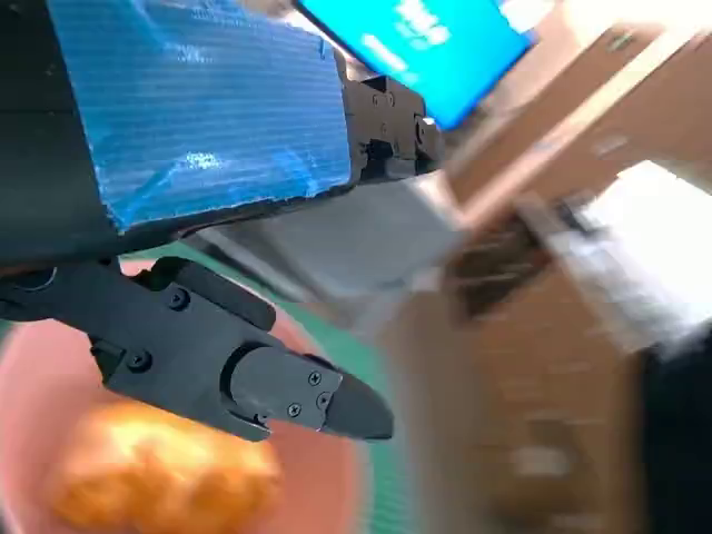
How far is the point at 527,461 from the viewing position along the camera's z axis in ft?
7.074

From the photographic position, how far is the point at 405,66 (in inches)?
44.75

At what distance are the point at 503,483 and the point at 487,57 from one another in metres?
1.925

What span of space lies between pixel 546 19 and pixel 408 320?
2875mm

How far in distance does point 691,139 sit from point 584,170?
617 millimetres

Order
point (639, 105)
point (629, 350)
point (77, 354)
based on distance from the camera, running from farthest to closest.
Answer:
point (639, 105)
point (629, 350)
point (77, 354)

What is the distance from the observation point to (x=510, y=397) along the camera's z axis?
2.460 m

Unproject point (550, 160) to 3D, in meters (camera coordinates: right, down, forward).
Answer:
(1.495, -0.834, 3.319)

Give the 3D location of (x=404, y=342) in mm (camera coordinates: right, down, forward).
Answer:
(293, 426, 2576)

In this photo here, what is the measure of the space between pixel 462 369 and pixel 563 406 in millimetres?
670

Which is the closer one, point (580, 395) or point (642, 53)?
point (580, 395)

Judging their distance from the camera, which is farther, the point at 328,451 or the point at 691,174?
the point at 691,174

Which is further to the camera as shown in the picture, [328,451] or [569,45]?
[569,45]

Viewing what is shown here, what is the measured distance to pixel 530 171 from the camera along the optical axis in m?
3.394

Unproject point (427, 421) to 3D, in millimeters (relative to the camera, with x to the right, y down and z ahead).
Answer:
(380, 786, 2260)

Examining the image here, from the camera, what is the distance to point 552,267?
2.783m

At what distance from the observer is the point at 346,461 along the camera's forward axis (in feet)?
0.945

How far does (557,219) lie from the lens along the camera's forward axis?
3.045m

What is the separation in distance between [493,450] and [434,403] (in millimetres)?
384

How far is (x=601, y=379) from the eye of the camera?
7.178 feet

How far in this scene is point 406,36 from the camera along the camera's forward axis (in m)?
1.093

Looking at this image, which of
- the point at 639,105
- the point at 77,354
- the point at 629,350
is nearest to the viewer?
the point at 77,354

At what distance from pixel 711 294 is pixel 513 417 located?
3.734 feet
